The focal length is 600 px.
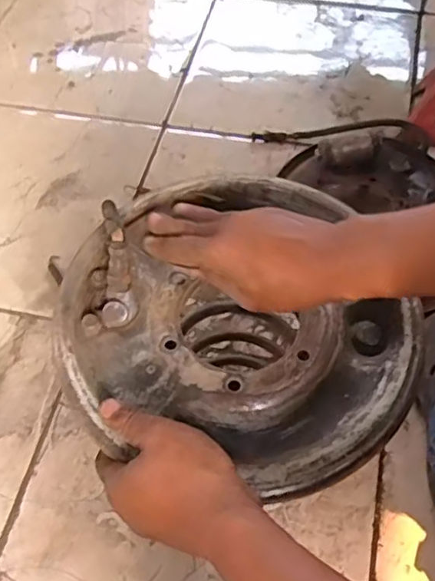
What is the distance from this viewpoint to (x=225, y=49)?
3.687 ft

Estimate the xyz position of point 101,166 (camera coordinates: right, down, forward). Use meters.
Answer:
(-0.186, -0.197, 0.979)

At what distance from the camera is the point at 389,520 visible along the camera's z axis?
0.667 meters

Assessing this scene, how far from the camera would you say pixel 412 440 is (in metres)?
0.714

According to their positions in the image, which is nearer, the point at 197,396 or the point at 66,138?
the point at 197,396

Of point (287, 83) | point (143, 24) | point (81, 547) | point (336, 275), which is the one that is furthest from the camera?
point (143, 24)

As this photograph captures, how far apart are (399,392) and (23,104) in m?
0.893

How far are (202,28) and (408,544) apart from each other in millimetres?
977

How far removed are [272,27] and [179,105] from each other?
0.282 metres

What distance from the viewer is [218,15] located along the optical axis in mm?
1222

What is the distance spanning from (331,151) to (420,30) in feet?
1.583

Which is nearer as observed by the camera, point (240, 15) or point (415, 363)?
point (415, 363)

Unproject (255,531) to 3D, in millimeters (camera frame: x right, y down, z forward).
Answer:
(20, 128, 314)

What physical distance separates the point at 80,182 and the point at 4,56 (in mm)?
380

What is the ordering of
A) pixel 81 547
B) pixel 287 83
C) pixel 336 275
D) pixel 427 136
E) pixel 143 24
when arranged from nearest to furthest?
pixel 336 275
pixel 81 547
pixel 427 136
pixel 287 83
pixel 143 24

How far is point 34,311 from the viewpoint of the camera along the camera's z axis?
82.9cm

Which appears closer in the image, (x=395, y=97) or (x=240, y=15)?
(x=395, y=97)

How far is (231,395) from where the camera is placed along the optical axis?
42.6 centimetres

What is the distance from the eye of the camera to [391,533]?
65.9 centimetres

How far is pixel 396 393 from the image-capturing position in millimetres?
418

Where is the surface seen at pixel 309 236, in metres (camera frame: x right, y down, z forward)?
(0.061, -0.036, 0.403)

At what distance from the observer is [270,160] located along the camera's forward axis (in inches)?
39.11

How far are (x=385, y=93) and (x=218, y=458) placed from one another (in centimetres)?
90.1
